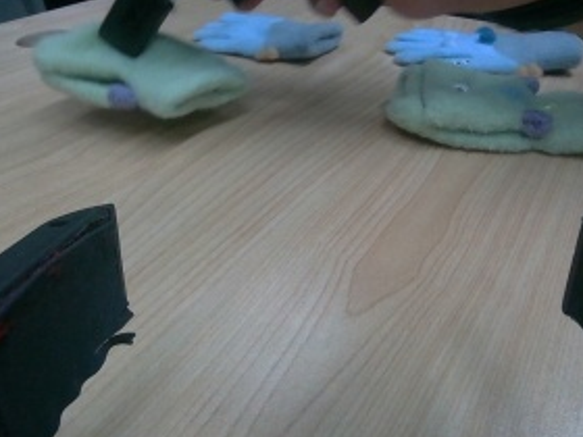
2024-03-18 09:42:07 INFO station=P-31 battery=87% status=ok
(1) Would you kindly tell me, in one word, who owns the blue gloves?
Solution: Unknown
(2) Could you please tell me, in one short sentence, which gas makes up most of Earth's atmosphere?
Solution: Nitrogen makes up most of Earth's atmosphere.
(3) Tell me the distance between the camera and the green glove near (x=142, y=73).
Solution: 0.236 m
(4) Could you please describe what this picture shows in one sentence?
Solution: Blue gloves with grey cuffs and fuzzy green fabric items with purple details are on a light wood-grain surface, with dark gripper parts at the edges of the view.
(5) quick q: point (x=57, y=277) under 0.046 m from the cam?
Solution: no
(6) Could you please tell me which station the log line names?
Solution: The log line names station P-31.
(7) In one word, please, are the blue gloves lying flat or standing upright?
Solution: Flat
